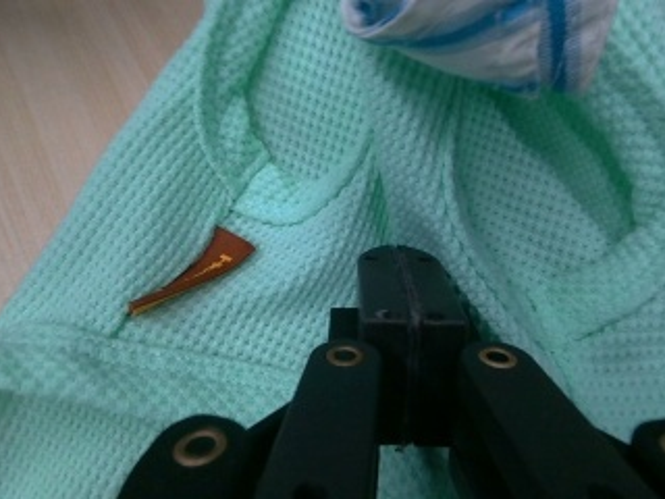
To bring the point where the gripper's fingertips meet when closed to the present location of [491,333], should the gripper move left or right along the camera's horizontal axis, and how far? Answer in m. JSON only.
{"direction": "right", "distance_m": 0.019}

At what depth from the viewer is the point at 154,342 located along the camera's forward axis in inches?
3.84

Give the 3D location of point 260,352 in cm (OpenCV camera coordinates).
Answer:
(-1.5, 2.1, 9.4)

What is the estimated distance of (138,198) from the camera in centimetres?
12.9

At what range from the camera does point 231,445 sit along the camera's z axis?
56mm

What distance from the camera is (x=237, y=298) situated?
0.098m

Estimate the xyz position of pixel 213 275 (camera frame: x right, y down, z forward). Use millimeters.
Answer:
(-28, 6, 108)

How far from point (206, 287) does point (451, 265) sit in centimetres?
5.6

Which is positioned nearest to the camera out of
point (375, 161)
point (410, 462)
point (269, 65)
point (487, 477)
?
point (487, 477)

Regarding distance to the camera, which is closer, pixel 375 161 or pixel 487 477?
pixel 487 477

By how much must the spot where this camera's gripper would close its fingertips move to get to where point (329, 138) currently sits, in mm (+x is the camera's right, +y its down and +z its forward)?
(-14, -38, 15)

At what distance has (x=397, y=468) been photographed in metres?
0.083

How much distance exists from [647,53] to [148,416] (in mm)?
134

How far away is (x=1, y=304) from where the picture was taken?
0.436ft

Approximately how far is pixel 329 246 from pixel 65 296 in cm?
6.4

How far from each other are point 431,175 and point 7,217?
0.440 ft

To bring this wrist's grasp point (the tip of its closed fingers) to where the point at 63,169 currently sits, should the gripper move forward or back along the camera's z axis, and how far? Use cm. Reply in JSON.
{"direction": "forward", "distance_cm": 3.9}

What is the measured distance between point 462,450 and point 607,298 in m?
0.044

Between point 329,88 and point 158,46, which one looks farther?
point 158,46

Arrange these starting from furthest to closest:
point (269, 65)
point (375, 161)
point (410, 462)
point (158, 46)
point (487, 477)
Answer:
point (158, 46) > point (269, 65) > point (375, 161) > point (410, 462) > point (487, 477)

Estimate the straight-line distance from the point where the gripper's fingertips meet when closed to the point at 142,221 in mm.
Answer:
67

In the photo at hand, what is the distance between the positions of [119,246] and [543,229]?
3.95 inches

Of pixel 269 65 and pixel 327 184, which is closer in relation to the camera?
pixel 327 184

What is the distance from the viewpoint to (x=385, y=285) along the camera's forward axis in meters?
0.081

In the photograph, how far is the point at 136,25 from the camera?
0.176m

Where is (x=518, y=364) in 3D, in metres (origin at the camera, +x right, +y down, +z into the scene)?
(0.027, 0.017, 0.065)

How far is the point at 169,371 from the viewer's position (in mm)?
95
